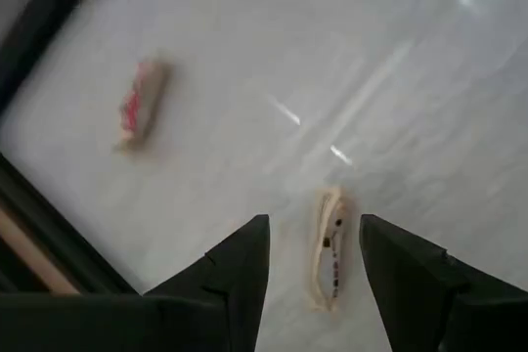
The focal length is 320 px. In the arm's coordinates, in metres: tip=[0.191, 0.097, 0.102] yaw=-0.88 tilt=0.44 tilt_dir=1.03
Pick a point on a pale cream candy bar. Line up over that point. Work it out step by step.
Pale cream candy bar: pixel (330, 248)
Going straight down, the gripper lands at: (325, 218)
Error right in the image ≈ 0.003 m
Error up in the image ≈ -0.020 m
Image right, in the arm's axes = (cos(yaw), sin(yaw)) = (cos(-0.88), sin(-0.88)) = (0.637, -0.771)
Image up, in the arm's axes = (-sin(yaw), cos(yaw)) = (0.771, 0.637)
Move = error right * image right + error up * image up = 0.003 * (0.637, -0.771) + (-0.020) * (0.771, 0.637) = (-0.014, -0.015) m
Goal = tip + move = (0.191, 0.097) + (-0.014, -0.015) = (0.177, 0.082) m
Length of the move = sqrt((-0.014)^2 + (-0.015)^2) = 0.021 m
Lined up before the move (within 0.02 m)? 0.021 >= 0.02, so no
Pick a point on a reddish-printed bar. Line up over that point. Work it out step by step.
Reddish-printed bar: pixel (143, 106)
Going straight down, the gripper lands at: (325, 218)
Error right in the image ≈ -0.127 m
Error up in the image ≈ 0.077 m
Image right, in the arm's axes = (cos(yaw), sin(yaw)) = (cos(-0.88), sin(-0.88)) = (0.637, -0.771)
Image up, in the arm's axes = (-sin(yaw), cos(yaw)) = (0.771, 0.637)
Move = error right * image right + error up * image up = -0.127 * (0.637, -0.771) + 0.077 * (0.771, 0.637) = (-0.022, 0.147) m
Goal = tip + move = (0.191, 0.097) + (-0.022, 0.147) = (0.169, 0.244) m
Length of the move = sqrt((-0.022)^2 + 0.147^2) = 0.149 m
Lined up before the move (within 0.02 m)? 0.149 >= 0.02, so no
